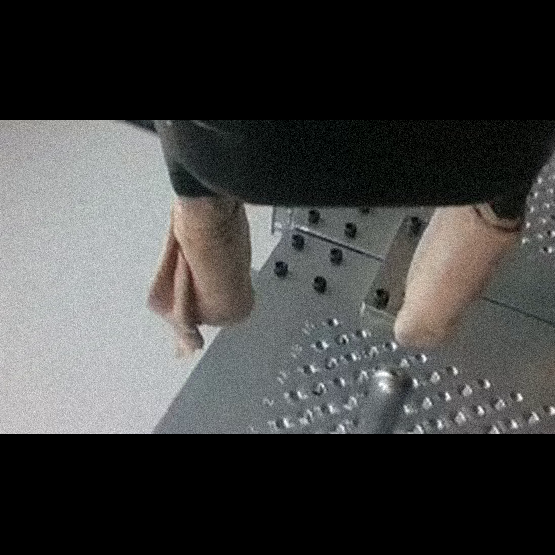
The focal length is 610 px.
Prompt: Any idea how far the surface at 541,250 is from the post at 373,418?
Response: Roughly 12 inches.

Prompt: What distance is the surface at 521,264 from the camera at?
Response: Roughly 18 inches.

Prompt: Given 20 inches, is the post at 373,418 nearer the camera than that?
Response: Yes.

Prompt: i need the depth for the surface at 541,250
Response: Roughly 18 inches.

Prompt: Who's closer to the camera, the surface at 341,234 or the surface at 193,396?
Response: The surface at 193,396.

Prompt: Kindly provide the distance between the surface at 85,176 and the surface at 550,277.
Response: Roughly 53 inches.

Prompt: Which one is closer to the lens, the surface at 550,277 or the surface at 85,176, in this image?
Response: The surface at 550,277.

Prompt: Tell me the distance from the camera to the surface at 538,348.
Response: Roughly 16 inches.

